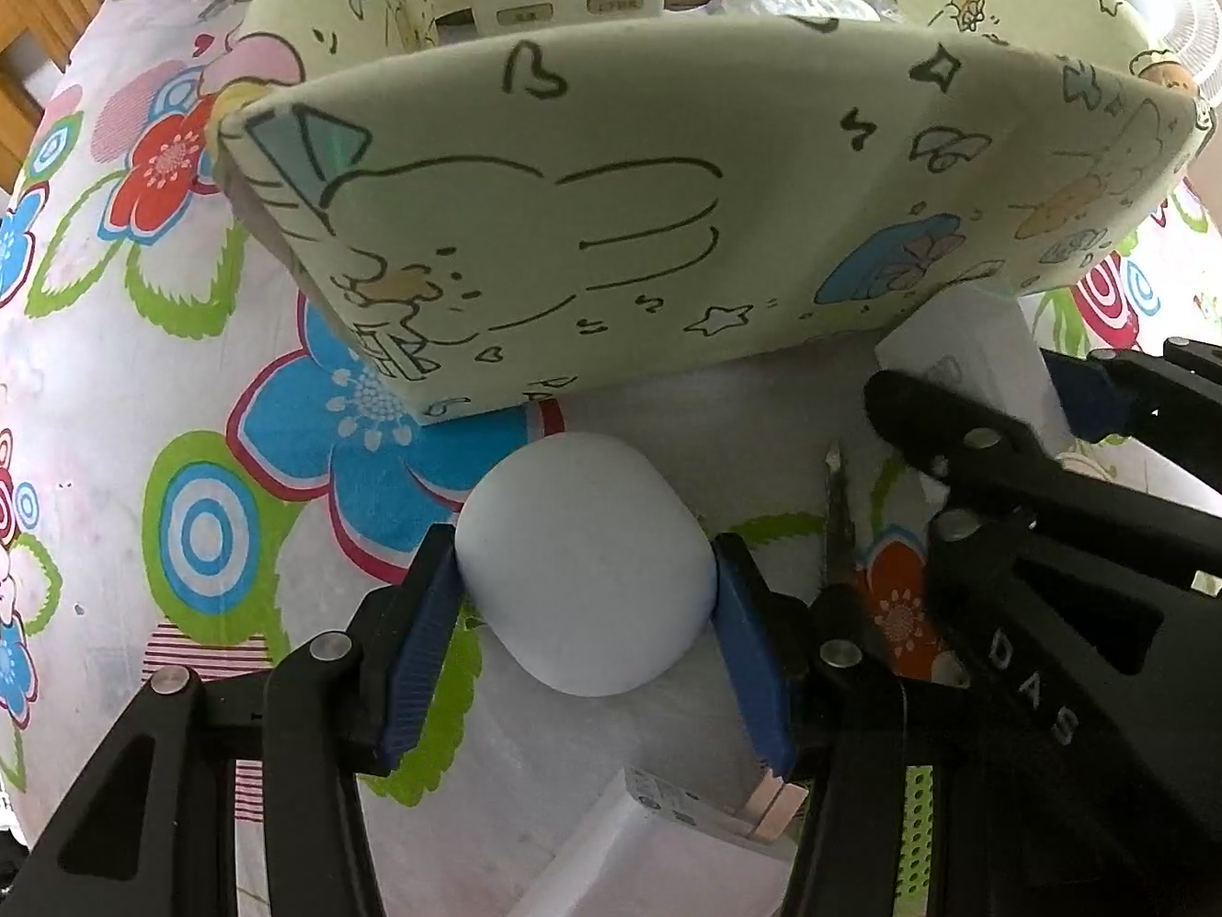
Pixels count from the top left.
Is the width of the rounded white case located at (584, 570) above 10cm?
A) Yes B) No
B)
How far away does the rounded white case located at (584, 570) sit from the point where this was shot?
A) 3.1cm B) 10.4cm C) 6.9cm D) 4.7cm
B)
